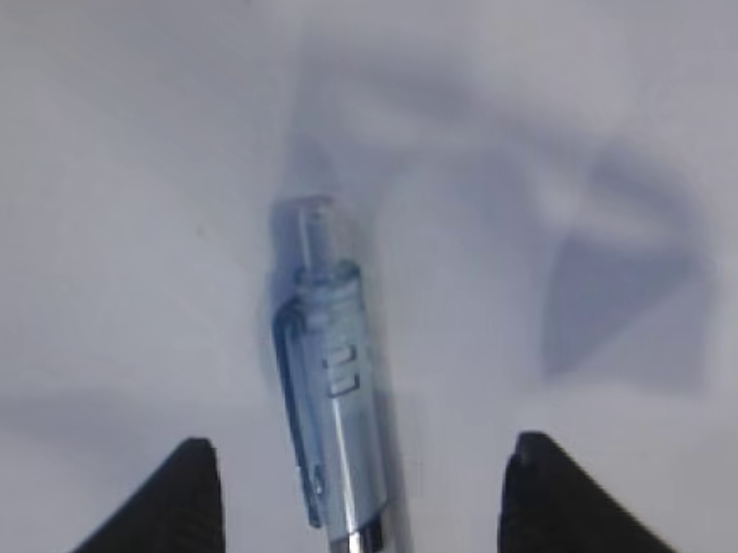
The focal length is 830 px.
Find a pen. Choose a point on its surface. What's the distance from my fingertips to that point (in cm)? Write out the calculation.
Where the fingertips would meet: at (355, 460), depth ≈ 12.1 cm
Pen: at (319, 329), depth ≈ 12.9 cm
Forward = object depth - fingertip depth = 12.9 - 12.1 = 0.8 cm
Right of the fingertips ≈ -0.6 cm
Down from the fingertips ≈ -1.9 cm
Total distance = sqrt(forward^2 + right^2 + down^2) = sqrt(0.8^2 + (-0.6)^2 + (-1.9)^2) = 2.1 cm
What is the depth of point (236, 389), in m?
0.14
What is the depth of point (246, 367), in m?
0.14
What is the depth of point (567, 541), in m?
0.09
